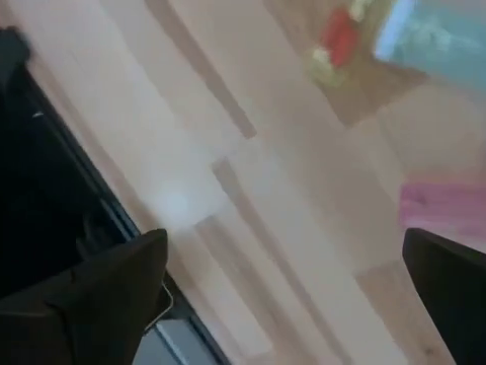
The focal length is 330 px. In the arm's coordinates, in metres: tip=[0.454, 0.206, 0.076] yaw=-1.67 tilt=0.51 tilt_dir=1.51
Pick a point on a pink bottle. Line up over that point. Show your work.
Pink bottle: at (482, 212)
Where the gripper would land: (348, 171)
Gap right in the image ≈ 0.063 m
Gap up in the image ≈ -0.011 m
Image right, in the arm's axes = (cos(yaw), sin(yaw)) = (cos(-1.67), sin(-1.67)) = (-0.099, -0.995)
Image up, in the arm's axes = (-sin(yaw), cos(yaw)) = (0.995, -0.099)
Move = gap right × image right + gap up × image up = 0.063 × (-0.099, -0.995) + (-0.011) × (0.995, -0.099) = (-0.017, -0.062) m
Target = tip + move = (0.454, 0.206) + (-0.017, -0.062) = (0.437, 0.144) m
Distance to move = √((-0.017)² + (-0.062)²) = 0.064 m
Lined up to begin with (within 0.02 m)? 0.064 ≥ 0.02, so no
